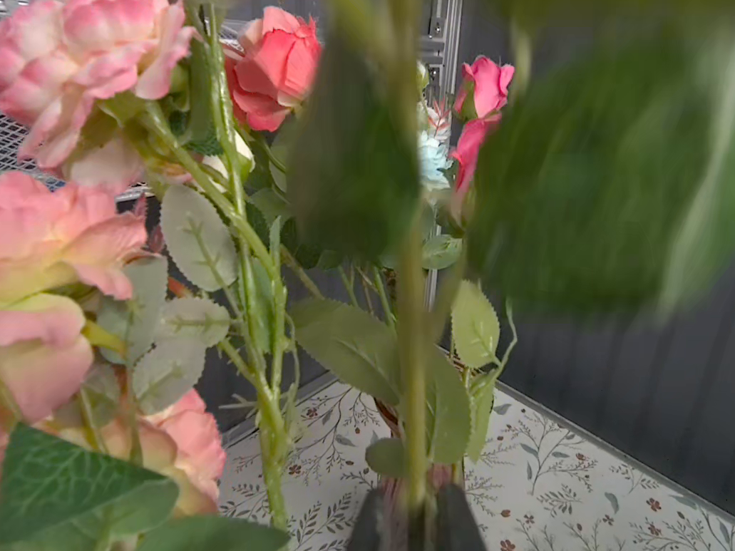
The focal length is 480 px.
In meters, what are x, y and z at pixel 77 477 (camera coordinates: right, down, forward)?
(-0.060, 0.039, 0.109)

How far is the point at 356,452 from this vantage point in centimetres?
63.1

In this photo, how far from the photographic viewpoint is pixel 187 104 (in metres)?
0.173

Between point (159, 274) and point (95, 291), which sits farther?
point (159, 274)

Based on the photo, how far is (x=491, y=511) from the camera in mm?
559

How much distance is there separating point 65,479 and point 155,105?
0.113 m

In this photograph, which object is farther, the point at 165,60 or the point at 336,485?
the point at 336,485

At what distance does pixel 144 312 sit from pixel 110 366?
2.0cm

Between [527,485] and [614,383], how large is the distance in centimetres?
20.2

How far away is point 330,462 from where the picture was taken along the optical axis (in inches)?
24.27

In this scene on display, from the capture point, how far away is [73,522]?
0.132 metres

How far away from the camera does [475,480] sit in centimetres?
59.5

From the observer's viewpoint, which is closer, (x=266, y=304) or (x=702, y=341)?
(x=266, y=304)

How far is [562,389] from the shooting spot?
740mm

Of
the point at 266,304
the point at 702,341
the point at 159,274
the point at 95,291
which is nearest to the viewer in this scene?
the point at 95,291

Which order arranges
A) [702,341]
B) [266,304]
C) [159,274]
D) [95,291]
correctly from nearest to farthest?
1. [95,291]
2. [159,274]
3. [266,304]
4. [702,341]

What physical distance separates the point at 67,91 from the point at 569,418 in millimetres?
770

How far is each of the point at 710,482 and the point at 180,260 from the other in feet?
2.376

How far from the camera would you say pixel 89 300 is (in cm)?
14.3

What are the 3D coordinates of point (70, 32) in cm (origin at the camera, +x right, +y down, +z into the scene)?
(-8.2, -6.4, 13.8)

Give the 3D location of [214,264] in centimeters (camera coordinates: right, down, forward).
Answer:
(-5.5, -0.4, 18.4)

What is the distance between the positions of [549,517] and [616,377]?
22.3 cm

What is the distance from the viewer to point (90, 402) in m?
0.146
